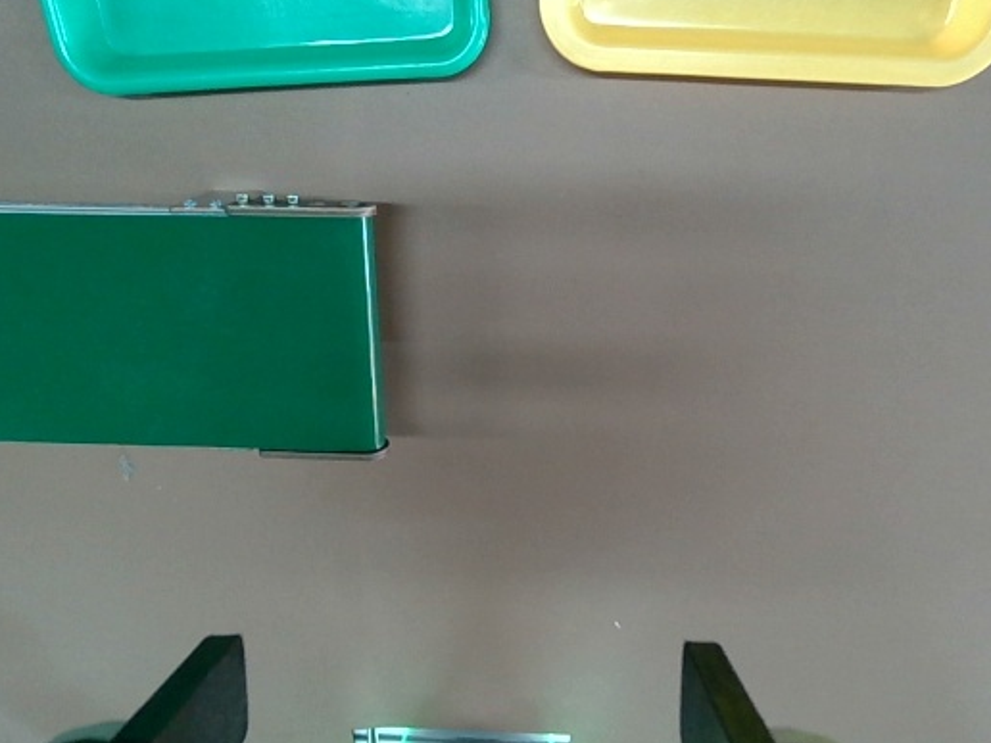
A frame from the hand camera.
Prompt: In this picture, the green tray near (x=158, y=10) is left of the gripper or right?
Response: That's left.

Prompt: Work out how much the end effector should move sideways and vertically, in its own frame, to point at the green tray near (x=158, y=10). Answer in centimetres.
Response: Move the gripper 20.1 cm left and 25.2 cm up.

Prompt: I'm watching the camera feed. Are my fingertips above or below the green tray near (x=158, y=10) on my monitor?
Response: In the 2D image, the fingertips are below the green tray near (x=158, y=10).

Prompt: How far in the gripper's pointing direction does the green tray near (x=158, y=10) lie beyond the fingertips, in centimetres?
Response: Around 30.8 cm forward.

